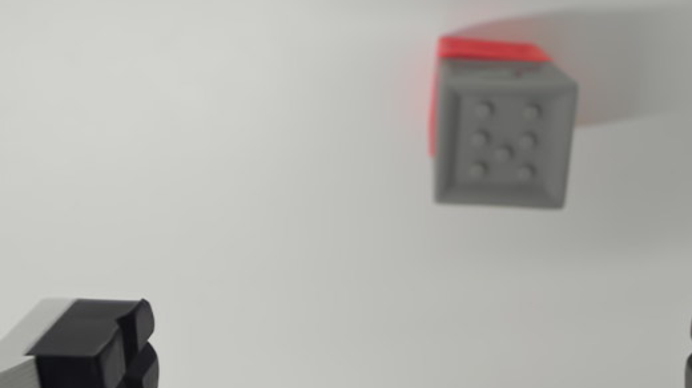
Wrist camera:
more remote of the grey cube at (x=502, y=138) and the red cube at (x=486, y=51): The red cube
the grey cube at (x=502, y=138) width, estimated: 0.06 metres
